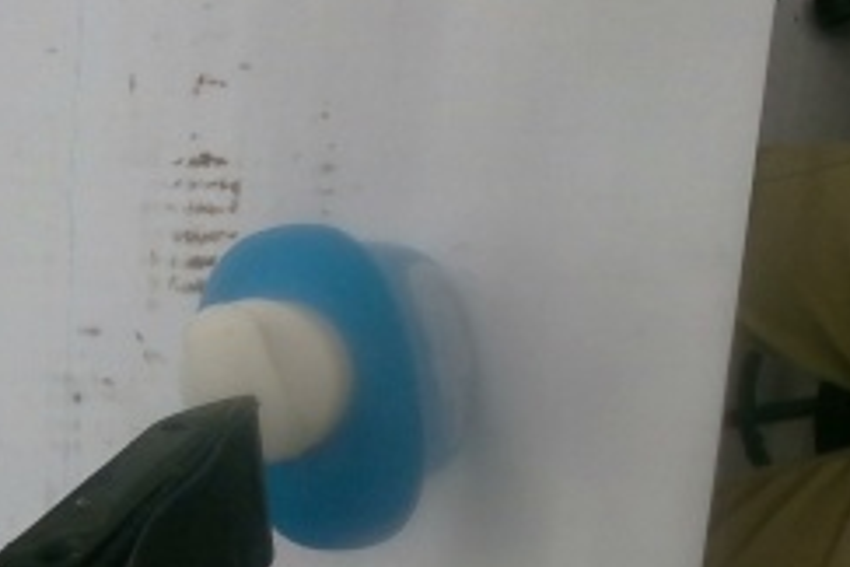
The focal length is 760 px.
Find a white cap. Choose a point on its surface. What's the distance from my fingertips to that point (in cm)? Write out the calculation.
Where the fingertips would meet: pixel (565, 432), depth ≈ 11.4 cm
White cap: pixel (260, 348), depth ≈ 14.5 cm
Ahead = object depth - fingertip depth = 14.5 - 11.4 = 3.1 cm
Right of the fingertips ≈ -5.5 cm
Down from the fingertips ≈ -1.4 cm
Straight-line distance = √(ahead² + right² + down²) = √(3.1² + (-5.5)² + (-1.4)²) = 6.5 cm
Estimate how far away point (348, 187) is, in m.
0.334
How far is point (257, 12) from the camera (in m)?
0.329
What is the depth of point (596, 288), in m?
0.333
